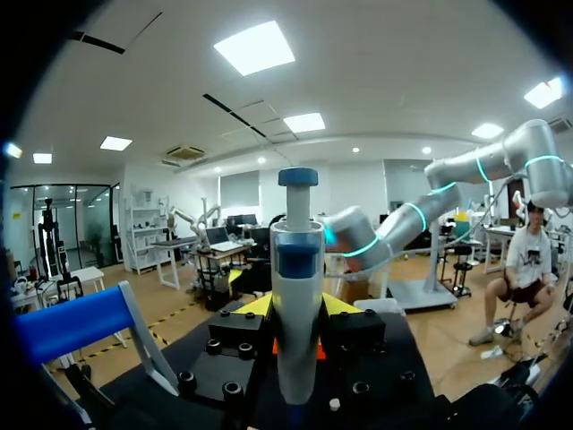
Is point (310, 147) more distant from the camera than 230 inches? No.
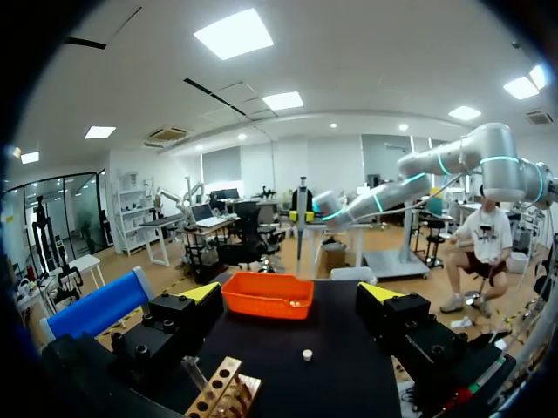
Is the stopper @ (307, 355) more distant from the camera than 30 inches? No.
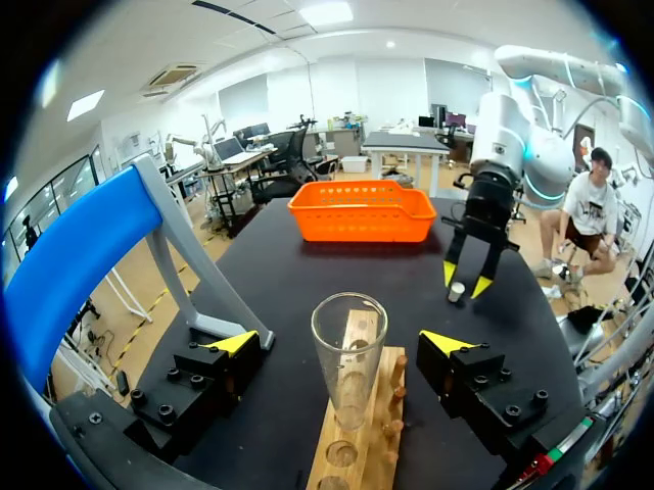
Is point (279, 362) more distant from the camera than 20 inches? No.
